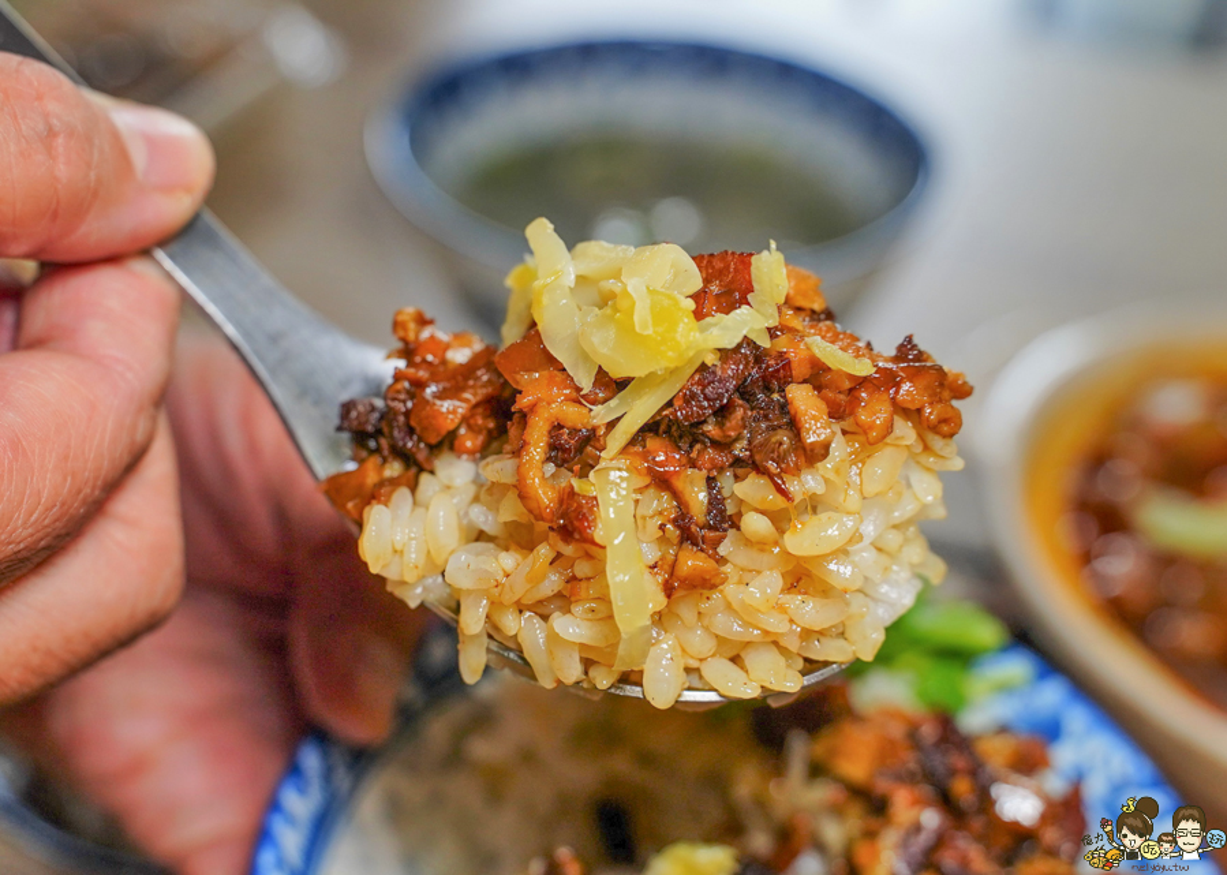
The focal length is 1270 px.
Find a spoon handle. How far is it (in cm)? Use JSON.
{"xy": [276, 339], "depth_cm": 15.7}
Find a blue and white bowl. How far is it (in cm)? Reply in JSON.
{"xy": [646, 111], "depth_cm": 25.4}
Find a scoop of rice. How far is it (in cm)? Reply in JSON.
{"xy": [655, 477], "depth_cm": 13.0}
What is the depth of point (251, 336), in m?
0.16
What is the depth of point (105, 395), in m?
0.15
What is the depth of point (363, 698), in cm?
18.0
